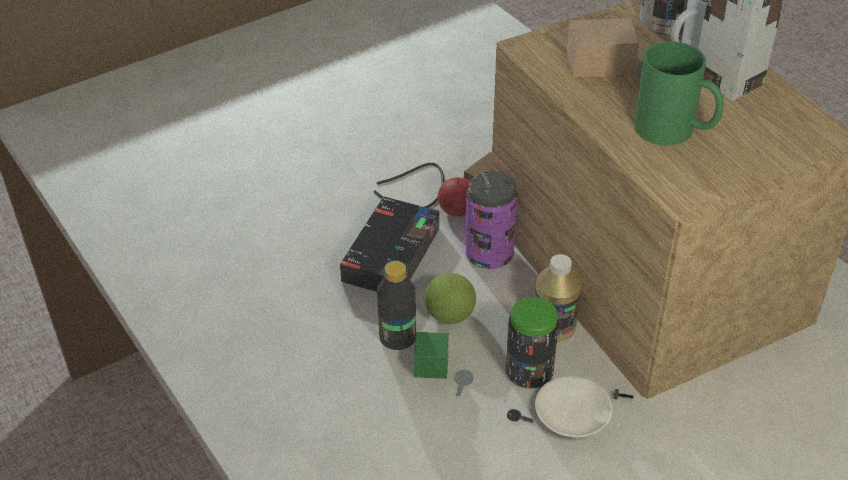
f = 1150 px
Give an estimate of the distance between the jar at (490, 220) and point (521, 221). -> 0.08 metres.
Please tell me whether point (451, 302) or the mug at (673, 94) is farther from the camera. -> Point (451, 302).
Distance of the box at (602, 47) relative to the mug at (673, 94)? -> 0.17 metres.
